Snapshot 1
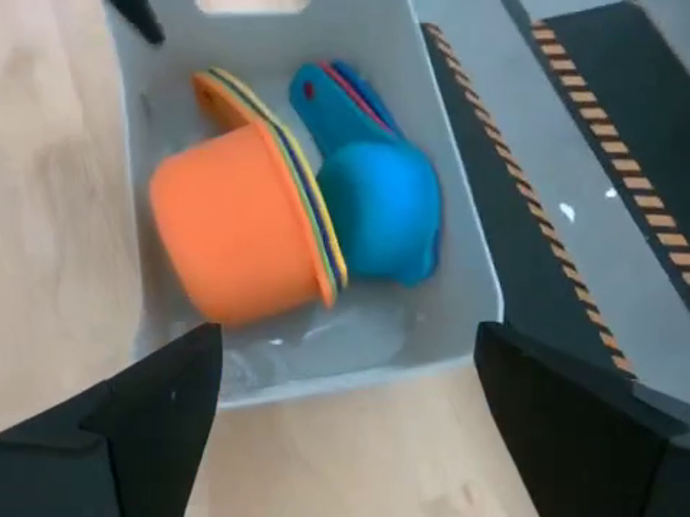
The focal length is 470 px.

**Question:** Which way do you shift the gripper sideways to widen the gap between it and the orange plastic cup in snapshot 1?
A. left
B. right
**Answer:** B. right

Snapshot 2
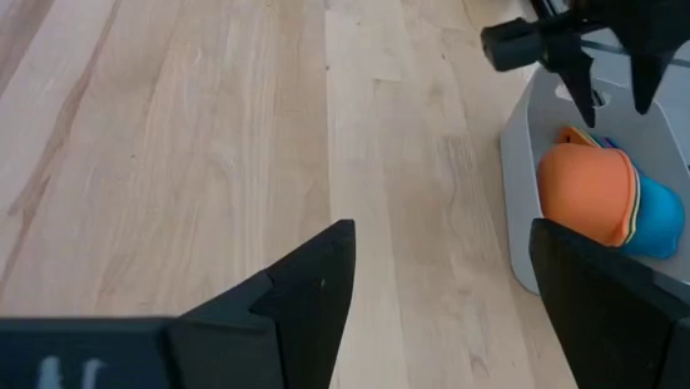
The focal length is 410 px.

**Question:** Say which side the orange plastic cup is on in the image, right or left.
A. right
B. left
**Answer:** A. right

